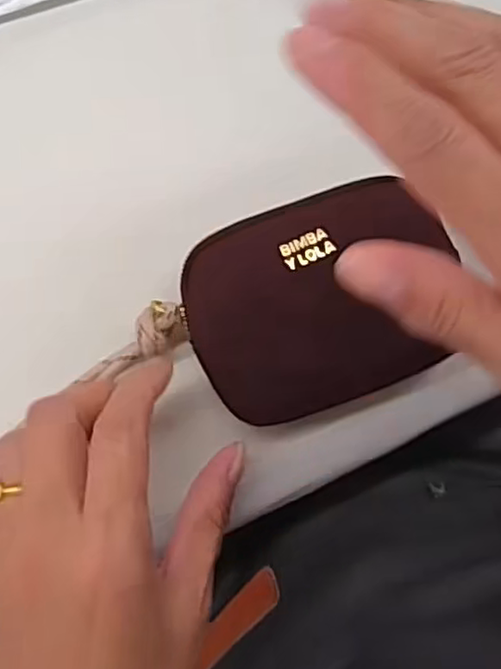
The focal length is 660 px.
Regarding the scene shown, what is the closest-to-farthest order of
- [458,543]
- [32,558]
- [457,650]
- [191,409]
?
1. [32,558]
2. [457,650]
3. [191,409]
4. [458,543]

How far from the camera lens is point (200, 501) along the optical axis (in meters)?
0.263

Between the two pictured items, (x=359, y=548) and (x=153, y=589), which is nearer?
(x=153, y=589)

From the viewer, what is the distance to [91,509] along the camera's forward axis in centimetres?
22.8

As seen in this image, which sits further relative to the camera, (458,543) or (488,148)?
(458,543)

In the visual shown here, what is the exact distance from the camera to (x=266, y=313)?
27.0 cm

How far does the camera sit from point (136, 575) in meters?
0.226

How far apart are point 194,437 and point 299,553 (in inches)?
3.91

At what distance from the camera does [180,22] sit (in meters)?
0.308

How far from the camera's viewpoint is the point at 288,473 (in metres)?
0.308

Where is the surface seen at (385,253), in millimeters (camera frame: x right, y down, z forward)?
(34, -21, 165)

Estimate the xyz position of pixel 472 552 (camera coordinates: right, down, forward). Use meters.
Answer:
(0.105, 0.098, 0.342)

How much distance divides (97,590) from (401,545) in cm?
17.6

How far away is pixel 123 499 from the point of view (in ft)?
0.746

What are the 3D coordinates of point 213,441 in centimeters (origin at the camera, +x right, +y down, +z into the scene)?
(-1.6, 4.3, 30.0)

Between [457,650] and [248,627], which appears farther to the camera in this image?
[248,627]

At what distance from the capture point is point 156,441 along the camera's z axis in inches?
11.65

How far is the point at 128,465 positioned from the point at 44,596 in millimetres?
45

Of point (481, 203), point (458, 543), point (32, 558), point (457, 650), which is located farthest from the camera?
point (458, 543)

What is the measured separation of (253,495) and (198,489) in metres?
0.046

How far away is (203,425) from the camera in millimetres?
302

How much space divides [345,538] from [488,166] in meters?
0.241

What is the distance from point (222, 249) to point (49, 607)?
0.454ft
